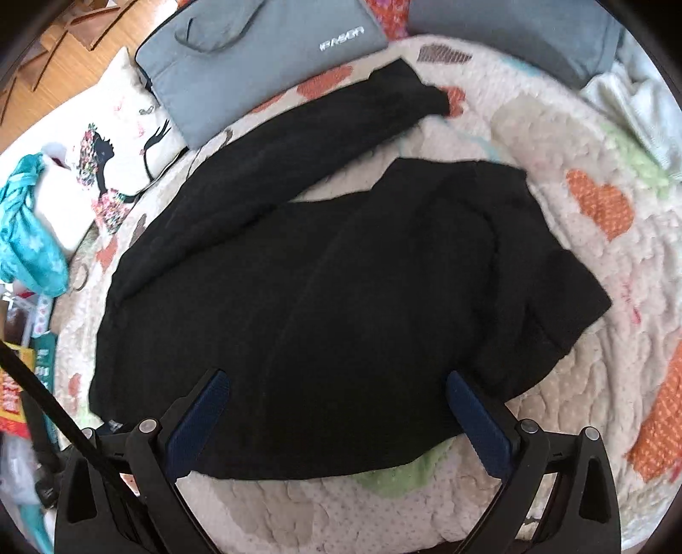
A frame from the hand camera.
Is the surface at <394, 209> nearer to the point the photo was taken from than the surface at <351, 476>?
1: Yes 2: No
2
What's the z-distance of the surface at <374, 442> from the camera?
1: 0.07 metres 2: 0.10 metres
2
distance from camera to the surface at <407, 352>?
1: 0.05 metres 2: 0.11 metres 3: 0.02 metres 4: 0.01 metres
2
